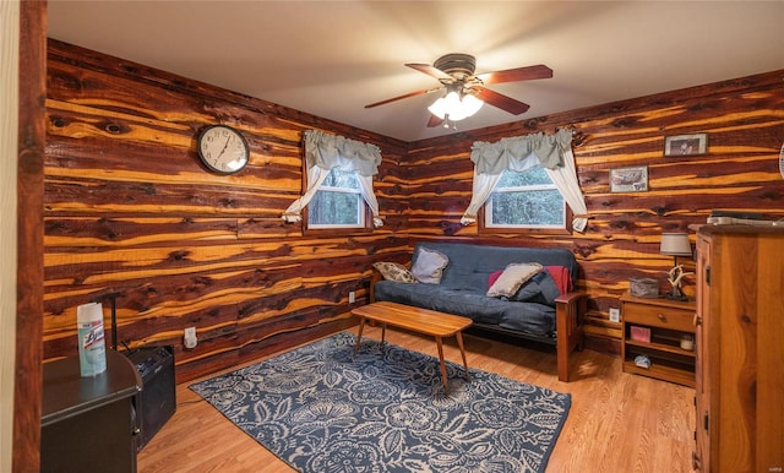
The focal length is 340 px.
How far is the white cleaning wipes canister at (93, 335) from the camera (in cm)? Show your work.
Opposite edges: (89, 303), (93, 377)
True size ≈ 28.7 cm
Apparent size = √((93 − 89)² + (377 − 303)²) = 74 px
Distance from the camera = focal length × true size / apparent size = 340 × 28.7 / 74 = 131.9 cm
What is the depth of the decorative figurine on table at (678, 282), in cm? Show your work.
Opposite edges: (679, 264), (679, 299)
True size ≈ 27.6 cm
Apparent size = 299 − 264 = 35 px
Distance from the camera = focal length × true size / apparent size = 340 × 27.6 / 35 = 268.1 cm
